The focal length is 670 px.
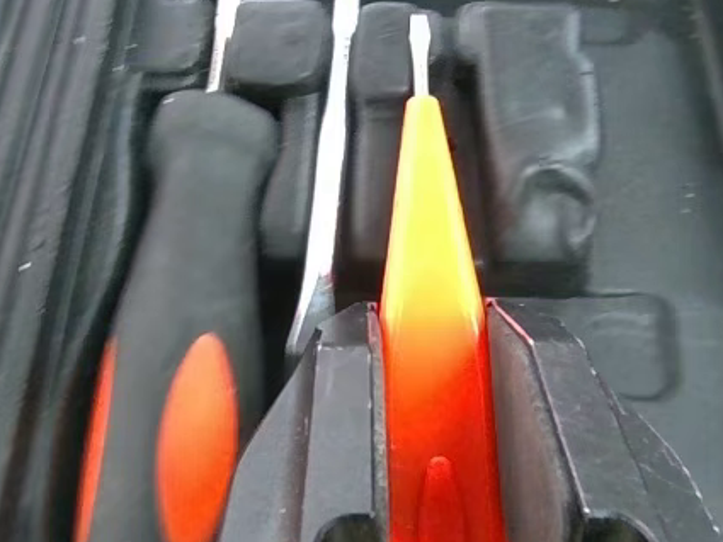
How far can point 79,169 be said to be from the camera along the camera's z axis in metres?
0.109

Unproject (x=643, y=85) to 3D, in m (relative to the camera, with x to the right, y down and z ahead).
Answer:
(0.056, -0.037, 0.133)

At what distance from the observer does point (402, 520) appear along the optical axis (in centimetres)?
8.2

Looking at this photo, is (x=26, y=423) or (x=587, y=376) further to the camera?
(x=26, y=423)

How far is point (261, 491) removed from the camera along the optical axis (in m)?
0.062

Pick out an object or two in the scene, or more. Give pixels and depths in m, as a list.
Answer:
- slim all-orange driver (431, 393): 0.087 m
- black-handled screwdriver (174, 461): 0.090 m

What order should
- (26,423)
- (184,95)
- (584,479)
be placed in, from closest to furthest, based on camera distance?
(584,479) < (26,423) < (184,95)

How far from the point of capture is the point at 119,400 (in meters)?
0.095

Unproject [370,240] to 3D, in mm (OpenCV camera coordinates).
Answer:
(1, -5, 109)

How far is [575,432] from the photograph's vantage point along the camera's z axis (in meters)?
0.065

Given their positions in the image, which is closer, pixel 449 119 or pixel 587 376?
pixel 587 376

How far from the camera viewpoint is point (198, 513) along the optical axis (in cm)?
8.9

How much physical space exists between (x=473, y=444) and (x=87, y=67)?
0.291 feet

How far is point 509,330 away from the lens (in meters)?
0.085

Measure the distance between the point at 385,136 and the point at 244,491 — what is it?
0.070 metres

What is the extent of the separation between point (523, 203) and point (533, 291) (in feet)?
0.056

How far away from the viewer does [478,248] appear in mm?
113
